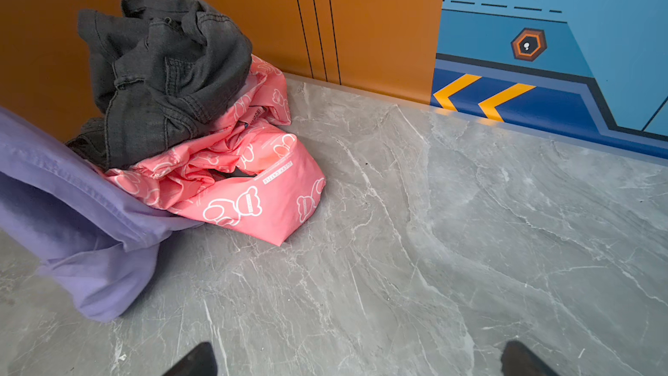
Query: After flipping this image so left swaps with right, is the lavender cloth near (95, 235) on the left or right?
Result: right
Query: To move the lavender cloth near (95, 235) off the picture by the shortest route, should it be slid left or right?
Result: left
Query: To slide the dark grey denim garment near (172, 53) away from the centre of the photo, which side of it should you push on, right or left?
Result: right
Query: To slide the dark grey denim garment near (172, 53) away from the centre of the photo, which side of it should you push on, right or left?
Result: right
